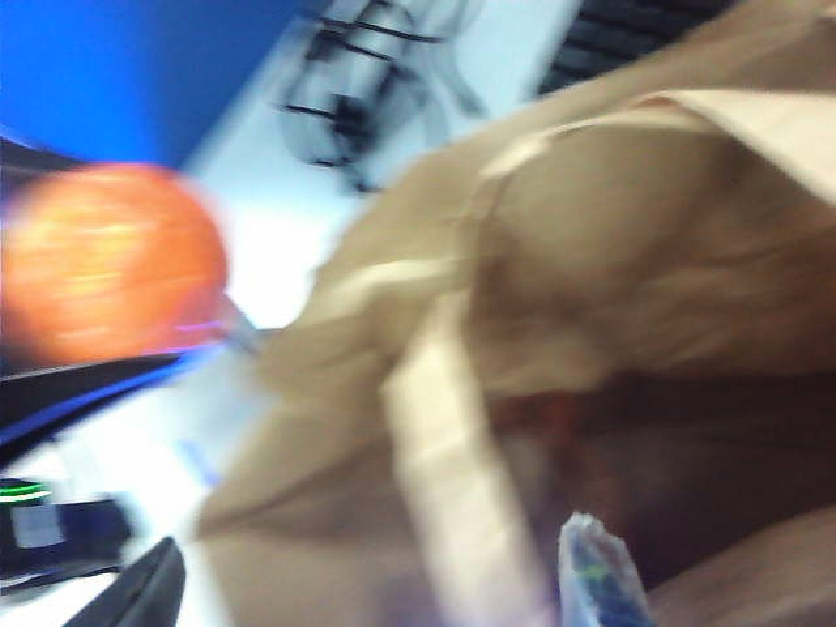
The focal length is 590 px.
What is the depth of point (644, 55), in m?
0.399
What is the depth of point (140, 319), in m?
0.186
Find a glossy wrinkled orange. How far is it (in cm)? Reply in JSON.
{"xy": [114, 260], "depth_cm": 18.2}
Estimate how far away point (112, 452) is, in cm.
56.3
